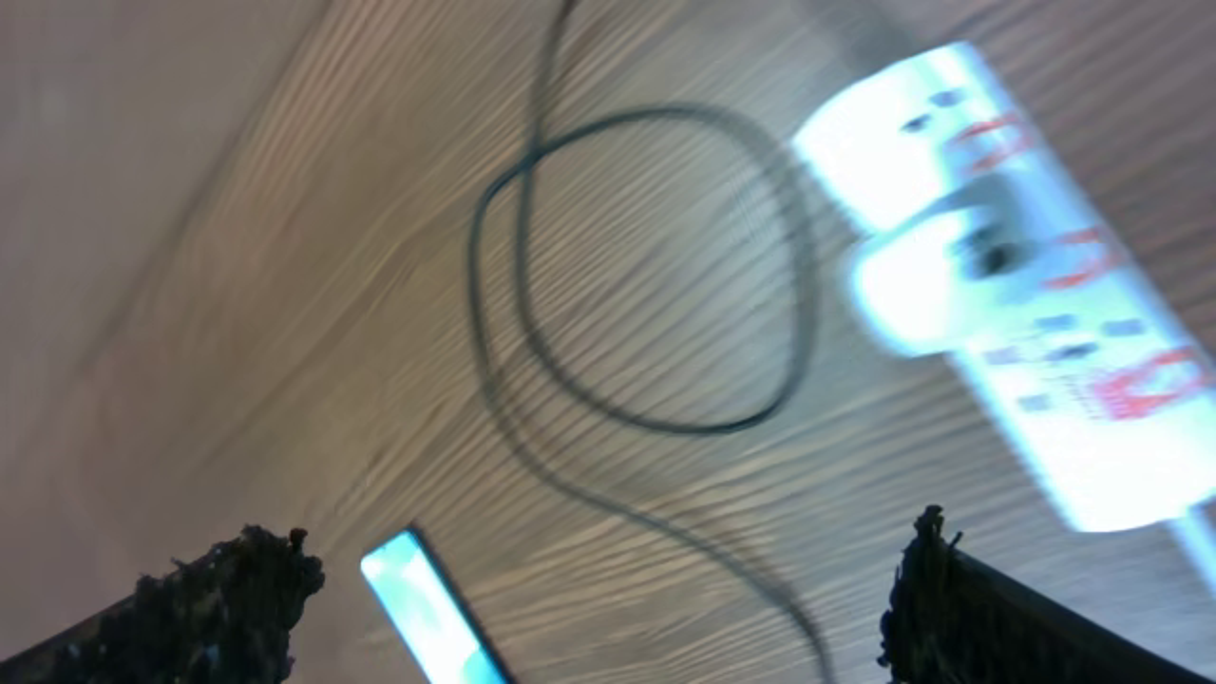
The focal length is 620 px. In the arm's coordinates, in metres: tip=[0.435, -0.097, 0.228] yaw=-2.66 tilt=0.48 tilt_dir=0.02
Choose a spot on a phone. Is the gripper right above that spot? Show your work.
Phone: pixel (437, 626)
Spot straight below the gripper: (808, 314)
Offset right in the picture ≈ -0.245 m
Offset up in the picture ≈ -0.253 m
Picture right, in the arm's axes = (cos(yaw), sin(yaw)) = (cos(-2.66), sin(-2.66)) = (-0.886, -0.463)
Picture up, in the arm's axes = (-sin(yaw), cos(yaw)) = (0.463, -0.886)
Move = offset right × picture right + offset up × picture up = -0.245 × (-0.886, -0.463) + (-0.253) × (0.463, -0.886) = (0.100, 0.338) m
Target = tip + move = (0.435, -0.097) + (0.100, 0.338) = (0.535, 0.241) m
Distance to move = √(0.100² + 0.338²) = 0.352 m
Lined up (within 0.02 m)? 0.352 ≥ 0.02, so no
